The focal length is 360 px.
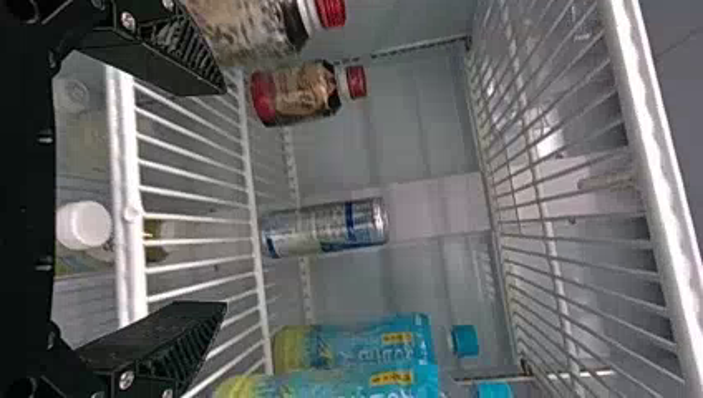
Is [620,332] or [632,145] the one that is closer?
[632,145]

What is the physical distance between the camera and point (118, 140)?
0.209m

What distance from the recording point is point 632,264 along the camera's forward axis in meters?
0.476

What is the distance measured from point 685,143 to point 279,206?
48.0 cm

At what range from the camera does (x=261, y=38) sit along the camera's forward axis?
25.7 cm

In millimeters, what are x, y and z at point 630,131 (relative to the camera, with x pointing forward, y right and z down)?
(177, 136, -33)

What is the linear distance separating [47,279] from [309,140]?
1.637 ft

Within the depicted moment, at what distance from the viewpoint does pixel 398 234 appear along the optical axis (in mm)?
518

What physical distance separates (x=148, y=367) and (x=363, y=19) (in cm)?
42.6

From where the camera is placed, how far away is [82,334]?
19.51 inches

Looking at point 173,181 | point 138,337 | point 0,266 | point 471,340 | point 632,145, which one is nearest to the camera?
point 0,266

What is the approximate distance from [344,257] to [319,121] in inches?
8.47

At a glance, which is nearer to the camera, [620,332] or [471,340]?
[471,340]

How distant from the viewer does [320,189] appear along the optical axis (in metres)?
0.555

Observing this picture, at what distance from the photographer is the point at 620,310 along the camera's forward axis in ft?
1.561

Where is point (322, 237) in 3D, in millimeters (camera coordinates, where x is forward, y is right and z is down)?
(365, -35, 41)

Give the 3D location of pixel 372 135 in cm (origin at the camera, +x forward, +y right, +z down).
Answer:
(55.5, 2.3, -9.6)

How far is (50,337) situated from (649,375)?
1.840 feet

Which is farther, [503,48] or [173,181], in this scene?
[173,181]

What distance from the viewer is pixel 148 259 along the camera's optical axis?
40.6 centimetres

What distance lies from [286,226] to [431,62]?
13.67 inches

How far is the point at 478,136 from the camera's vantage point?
51.6 centimetres

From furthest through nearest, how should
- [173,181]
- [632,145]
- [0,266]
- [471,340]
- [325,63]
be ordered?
1. [173,181]
2. [325,63]
3. [471,340]
4. [632,145]
5. [0,266]
